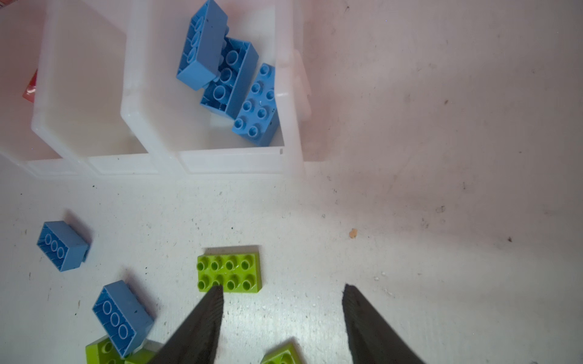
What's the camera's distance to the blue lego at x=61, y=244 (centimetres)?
~25.9 centimetres
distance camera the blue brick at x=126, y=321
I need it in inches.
~8.5 inches
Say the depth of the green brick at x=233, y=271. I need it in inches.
~7.4 inches
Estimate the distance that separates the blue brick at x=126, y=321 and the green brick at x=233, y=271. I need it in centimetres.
~13.8 centimetres
